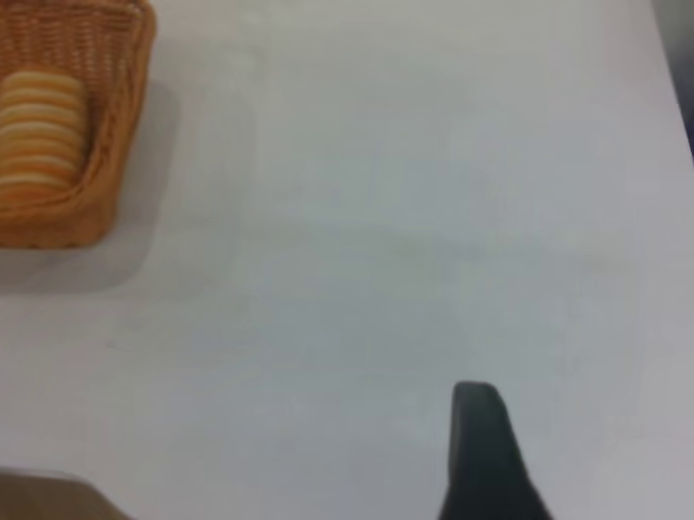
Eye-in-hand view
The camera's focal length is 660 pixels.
<question>Distance from camera: which is greater, the bread near column 42, row 134 or the floor near column 680, row 49?</question>
<answer>Of the bread near column 42, row 134 and the floor near column 680, row 49, the more distant from the viewpoint is the floor.</answer>
<question>Give an estimate of the distance between the bread near column 42, row 134 and the floor near column 680, row 49.</question>
<answer>A straight line from the bread near column 42, row 134 to the floor near column 680, row 49 would be 63.5 centimetres long.</answer>
<question>camera to the basket near column 114, row 163 distance pls</question>
<answer>The basket near column 114, row 163 has a depth from the camera of 40.9 centimetres.</answer>
